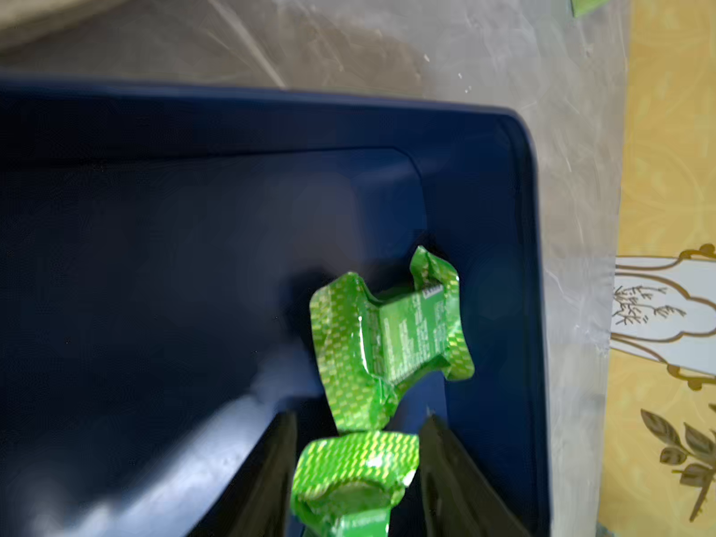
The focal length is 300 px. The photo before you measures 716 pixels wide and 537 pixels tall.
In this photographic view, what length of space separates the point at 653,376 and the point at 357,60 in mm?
521

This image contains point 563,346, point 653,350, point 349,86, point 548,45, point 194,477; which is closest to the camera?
point 194,477

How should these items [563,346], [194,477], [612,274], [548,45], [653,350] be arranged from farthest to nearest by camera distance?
[653,350] → [612,274] → [563,346] → [548,45] → [194,477]

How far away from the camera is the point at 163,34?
0.089 m

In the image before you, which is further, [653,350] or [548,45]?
[653,350]

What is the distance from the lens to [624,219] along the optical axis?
0.416m

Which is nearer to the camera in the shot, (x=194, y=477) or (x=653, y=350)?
(x=194, y=477)

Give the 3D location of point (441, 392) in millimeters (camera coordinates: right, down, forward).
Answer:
(49, 68, 180)

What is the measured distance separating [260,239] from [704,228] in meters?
0.512

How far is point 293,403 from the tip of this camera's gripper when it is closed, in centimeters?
3.6

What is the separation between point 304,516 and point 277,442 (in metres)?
0.053

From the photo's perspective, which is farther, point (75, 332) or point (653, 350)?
point (653, 350)

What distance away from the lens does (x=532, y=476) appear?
0.490 feet

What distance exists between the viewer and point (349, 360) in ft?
0.388

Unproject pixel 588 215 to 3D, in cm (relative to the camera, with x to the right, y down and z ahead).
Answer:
(23.4, -5.1, 30.9)

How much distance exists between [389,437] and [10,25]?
0.164m

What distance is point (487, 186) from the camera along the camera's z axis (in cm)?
12.9

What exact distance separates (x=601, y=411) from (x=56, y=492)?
1.600 feet

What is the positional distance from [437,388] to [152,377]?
14.2cm

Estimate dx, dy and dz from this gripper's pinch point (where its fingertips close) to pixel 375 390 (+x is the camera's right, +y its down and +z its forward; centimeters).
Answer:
(0.9, -0.1, 2.8)

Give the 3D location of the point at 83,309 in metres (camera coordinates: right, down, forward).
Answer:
(-0.076, 0.011, 0.081)

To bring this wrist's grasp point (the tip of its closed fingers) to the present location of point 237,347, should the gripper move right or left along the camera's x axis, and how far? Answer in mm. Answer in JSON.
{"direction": "left", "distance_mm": 42}

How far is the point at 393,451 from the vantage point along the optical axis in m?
0.132

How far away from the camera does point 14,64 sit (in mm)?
70

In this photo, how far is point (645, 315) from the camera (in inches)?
16.01

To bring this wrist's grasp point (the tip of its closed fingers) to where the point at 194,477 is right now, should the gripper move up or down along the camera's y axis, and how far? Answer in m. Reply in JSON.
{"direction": "down", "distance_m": 0.018}

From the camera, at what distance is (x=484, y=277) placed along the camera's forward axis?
142mm
